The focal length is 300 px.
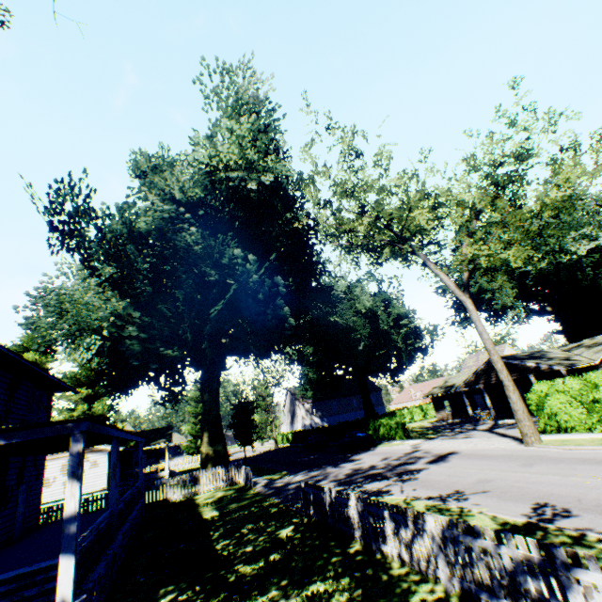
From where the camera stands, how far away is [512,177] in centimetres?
2103

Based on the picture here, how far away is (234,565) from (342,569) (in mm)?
3579

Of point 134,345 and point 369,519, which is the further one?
point 134,345

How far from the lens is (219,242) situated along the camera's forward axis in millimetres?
20438

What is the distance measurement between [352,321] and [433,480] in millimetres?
34183

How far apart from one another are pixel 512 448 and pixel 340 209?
61.0 feet

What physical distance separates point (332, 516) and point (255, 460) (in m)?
34.4

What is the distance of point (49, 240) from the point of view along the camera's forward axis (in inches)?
650

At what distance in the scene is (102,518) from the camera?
830cm

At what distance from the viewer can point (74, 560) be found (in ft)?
19.1

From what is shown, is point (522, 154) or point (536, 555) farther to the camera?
point (522, 154)

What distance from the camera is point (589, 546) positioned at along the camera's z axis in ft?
20.3

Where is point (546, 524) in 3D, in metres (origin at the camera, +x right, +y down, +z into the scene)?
(6.07, 5.52, 7.43)

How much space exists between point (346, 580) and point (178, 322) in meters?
20.1

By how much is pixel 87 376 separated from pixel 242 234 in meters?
27.8

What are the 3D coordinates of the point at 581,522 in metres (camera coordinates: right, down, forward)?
(6.93, 5.47, 7.43)

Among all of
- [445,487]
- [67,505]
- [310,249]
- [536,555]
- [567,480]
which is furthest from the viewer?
[310,249]

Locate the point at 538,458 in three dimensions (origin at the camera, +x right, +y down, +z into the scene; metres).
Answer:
(10.88, 7.22, 13.79)

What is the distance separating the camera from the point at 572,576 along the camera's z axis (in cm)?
403

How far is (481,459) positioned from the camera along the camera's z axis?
15742mm

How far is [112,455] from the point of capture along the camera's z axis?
10.6 metres

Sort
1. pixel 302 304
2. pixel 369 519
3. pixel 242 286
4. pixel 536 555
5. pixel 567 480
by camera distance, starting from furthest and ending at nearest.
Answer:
1. pixel 302 304
2. pixel 242 286
3. pixel 567 480
4. pixel 369 519
5. pixel 536 555

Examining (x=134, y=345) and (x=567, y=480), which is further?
(x=134, y=345)
